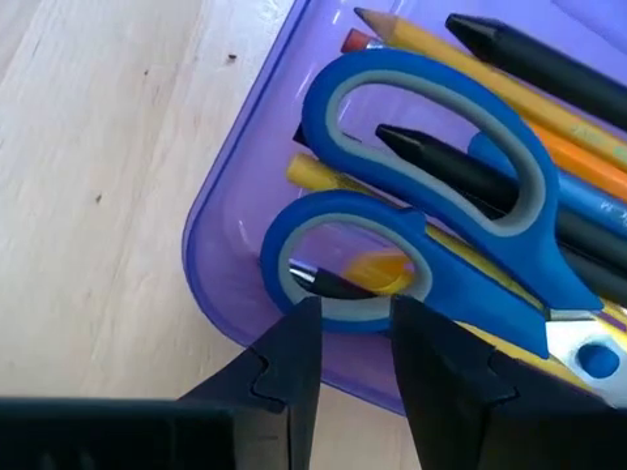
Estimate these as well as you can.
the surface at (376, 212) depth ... 10.5 centimeters.
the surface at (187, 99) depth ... 14.4 centimeters.
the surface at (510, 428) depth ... 5.2 centimeters.
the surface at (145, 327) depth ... 12.2 centimeters.
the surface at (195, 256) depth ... 12.9 centimeters.
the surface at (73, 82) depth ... 13.3 centimeters.
